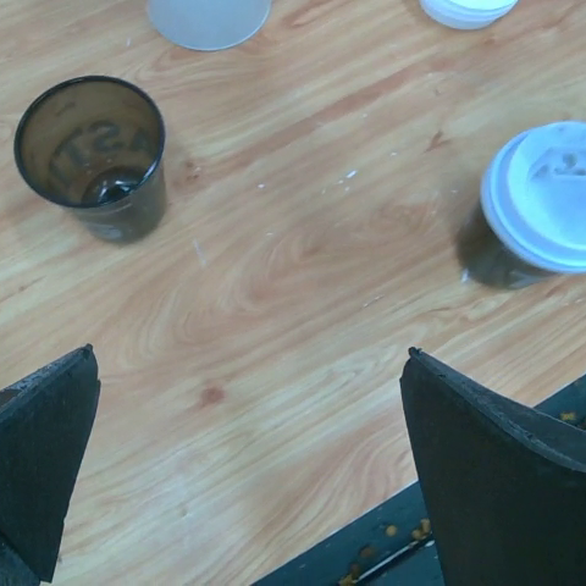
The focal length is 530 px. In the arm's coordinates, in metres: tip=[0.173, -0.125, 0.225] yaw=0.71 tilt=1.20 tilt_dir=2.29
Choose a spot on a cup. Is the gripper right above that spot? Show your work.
Cup: at (204, 25)
Spot straight below the gripper: (255, 423)
Gap right in the image ≈ -0.043 m
Gap up in the image ≈ 0.302 m
Image right, in the arm's axes = (cos(yaw), sin(yaw)) = (cos(0.71), sin(0.71)) = (0.758, 0.652)
Image up, in the arm's axes = (-sin(yaw), cos(yaw)) = (-0.652, 0.758)
Move = gap right * image right + gap up * image up = -0.043 * (0.758, 0.652) + 0.302 * (-0.652, 0.758) = (-0.229, 0.201) m
New position = tip + move = (0.173, -0.125) + (-0.229, 0.201) = (-0.056, 0.076) m
Length of the move = sqrt((-0.229)^2 + 0.201^2) = 0.305 m
Lined up (within 0.02 m)? 0.305 >= 0.02, so no
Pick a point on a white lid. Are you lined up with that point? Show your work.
White lid: at (552, 171)
Spot straight below the gripper: (255, 423)
Gap right in the image ≈ 0.166 m
Gap up in the image ≈ 0.132 m
Image right, in the arm's axes = (cos(yaw), sin(yaw)) = (cos(0.71), sin(0.71)) = (0.758, 0.652)
Image up, in the arm's axes = (-sin(yaw), cos(yaw)) = (-0.652, 0.758)
Move = gap right * image right + gap up * image up = 0.166 * (0.758, 0.652) + 0.132 * (-0.652, 0.758) = (0.040, 0.208) m
New position = tip + move = (0.173, -0.125) + (0.040, 0.208) = (0.213, 0.083) m
Length of the move = sqrt(0.040^2 + 0.208^2) = 0.212 m
Lined up (within 0.02 m)? 0.212 >= 0.02, so no
